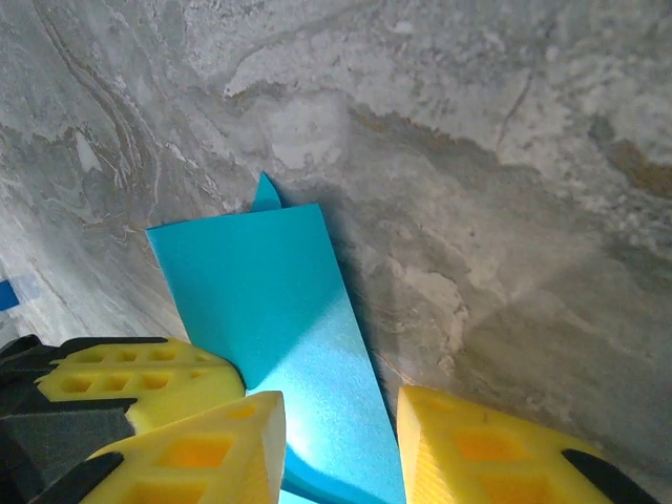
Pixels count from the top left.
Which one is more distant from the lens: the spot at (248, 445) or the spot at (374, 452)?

Probably the spot at (374, 452).

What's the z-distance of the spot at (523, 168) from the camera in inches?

I'd estimate 2.5 inches.

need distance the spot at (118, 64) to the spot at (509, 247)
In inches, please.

It comes to 5.2 inches.

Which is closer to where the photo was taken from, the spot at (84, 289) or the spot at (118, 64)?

Closer: the spot at (118, 64)

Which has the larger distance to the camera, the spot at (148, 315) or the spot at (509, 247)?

The spot at (148, 315) is farther.

